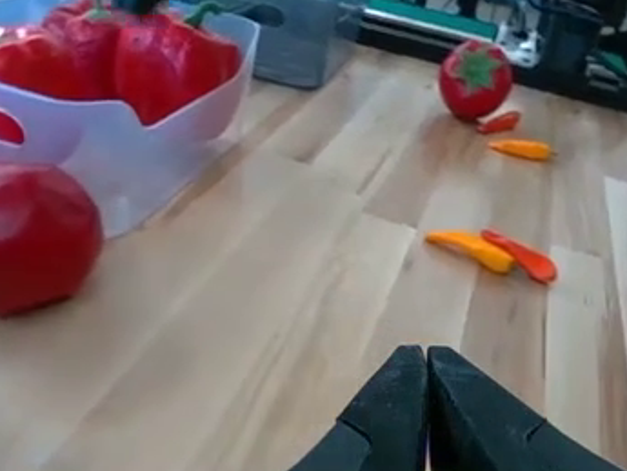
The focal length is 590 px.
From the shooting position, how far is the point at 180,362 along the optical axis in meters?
0.260

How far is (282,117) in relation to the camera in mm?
501

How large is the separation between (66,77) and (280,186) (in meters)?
0.139

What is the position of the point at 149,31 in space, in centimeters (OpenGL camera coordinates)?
(-9.7, 12.2, -37.3)

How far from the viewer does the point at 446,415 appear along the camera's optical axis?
0.260 feet

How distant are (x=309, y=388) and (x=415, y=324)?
7.3 cm

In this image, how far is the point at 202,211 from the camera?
365mm

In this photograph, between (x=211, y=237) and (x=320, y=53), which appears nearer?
(x=211, y=237)

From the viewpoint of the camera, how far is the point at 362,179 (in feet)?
1.395

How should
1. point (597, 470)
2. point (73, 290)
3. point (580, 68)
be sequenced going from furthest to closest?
point (580, 68), point (73, 290), point (597, 470)

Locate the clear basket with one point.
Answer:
(66,115)

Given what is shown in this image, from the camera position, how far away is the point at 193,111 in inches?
14.14

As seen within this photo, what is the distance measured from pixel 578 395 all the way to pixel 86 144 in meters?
0.261

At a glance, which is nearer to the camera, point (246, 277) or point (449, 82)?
point (246, 277)

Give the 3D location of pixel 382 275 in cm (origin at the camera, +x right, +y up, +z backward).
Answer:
(3.9, -2.3, -33.0)

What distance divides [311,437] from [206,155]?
0.223 metres

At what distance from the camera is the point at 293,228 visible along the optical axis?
361 millimetres

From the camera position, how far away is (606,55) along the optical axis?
0.686 m
